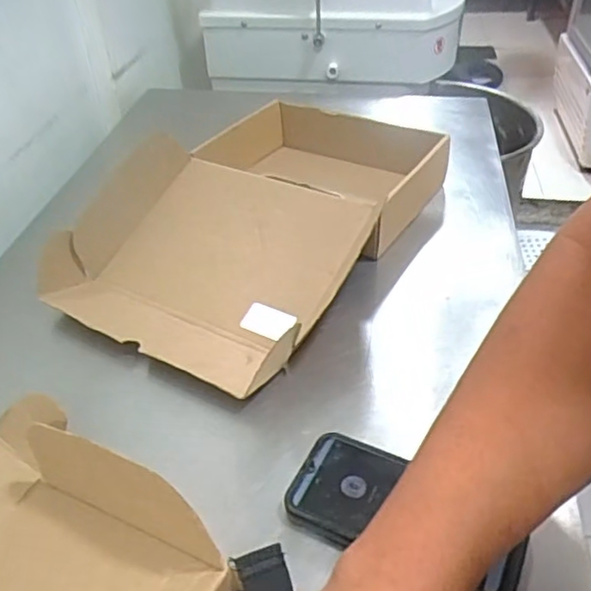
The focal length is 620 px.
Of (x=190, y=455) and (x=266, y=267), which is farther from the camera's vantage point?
(x=266, y=267)

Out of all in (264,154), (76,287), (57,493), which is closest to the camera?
(57,493)

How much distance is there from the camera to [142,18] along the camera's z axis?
1.05 m

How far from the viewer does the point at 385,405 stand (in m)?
0.54

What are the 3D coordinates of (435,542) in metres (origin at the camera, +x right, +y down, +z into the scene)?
(0.066, 0.117, 0.293)

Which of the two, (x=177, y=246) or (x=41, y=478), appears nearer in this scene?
(x=41, y=478)

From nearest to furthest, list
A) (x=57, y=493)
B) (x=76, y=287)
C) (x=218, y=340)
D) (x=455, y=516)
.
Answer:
(x=455, y=516)
(x=57, y=493)
(x=218, y=340)
(x=76, y=287)

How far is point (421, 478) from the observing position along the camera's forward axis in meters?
0.31

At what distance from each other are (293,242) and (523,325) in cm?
37.3

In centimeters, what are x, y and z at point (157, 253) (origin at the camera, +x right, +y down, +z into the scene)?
(-15.5, -4.7, 69.5)

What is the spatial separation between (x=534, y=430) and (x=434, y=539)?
7.1 centimetres

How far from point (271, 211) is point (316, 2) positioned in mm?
645

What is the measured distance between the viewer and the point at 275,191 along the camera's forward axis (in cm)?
69.8

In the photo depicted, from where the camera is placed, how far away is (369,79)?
122.4 cm

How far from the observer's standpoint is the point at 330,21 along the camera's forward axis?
1.16m

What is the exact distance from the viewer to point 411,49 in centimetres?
118.0

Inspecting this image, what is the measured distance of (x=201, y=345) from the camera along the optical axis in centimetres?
59.3

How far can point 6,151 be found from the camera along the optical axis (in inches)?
32.52

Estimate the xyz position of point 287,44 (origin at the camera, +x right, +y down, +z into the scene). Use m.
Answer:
(-0.016, -0.486, 1.198)

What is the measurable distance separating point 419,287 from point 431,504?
1.225 feet

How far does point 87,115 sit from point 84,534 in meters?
0.74

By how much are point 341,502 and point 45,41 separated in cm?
77.8

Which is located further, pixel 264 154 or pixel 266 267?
pixel 264 154
